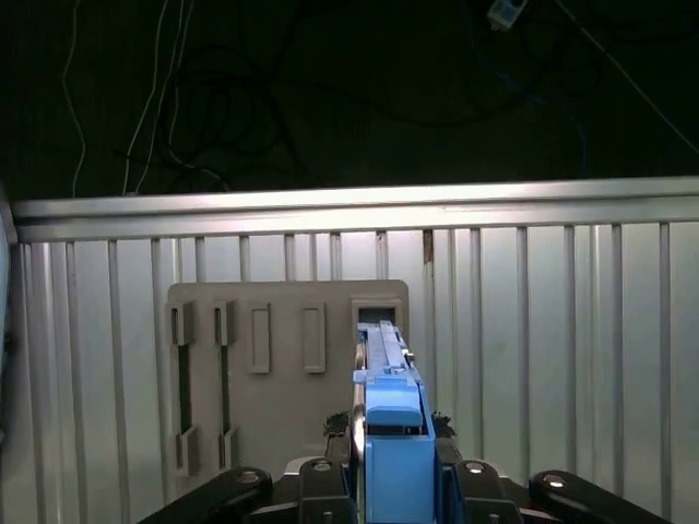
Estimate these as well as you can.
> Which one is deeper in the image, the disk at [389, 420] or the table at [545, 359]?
The table is deeper.
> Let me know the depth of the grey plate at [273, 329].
The camera is 366 mm from the grey plate at [273, 329].
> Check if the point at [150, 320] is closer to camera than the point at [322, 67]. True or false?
true
